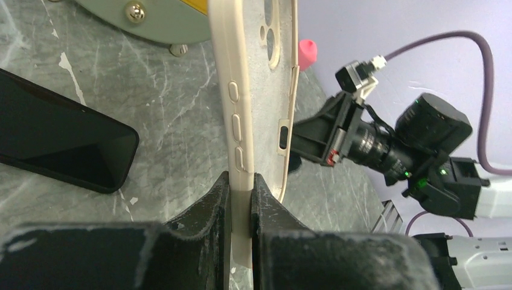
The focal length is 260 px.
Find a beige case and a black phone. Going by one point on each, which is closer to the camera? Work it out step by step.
Beige case: at (258, 80), depth ≈ 12.4 cm
Black phone: at (64, 142), depth ≈ 23.4 cm
Comparison: 12.4 < 23.4
Closer: beige case
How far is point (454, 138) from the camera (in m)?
0.305
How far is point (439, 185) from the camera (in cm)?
32.2
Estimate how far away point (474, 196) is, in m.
0.314
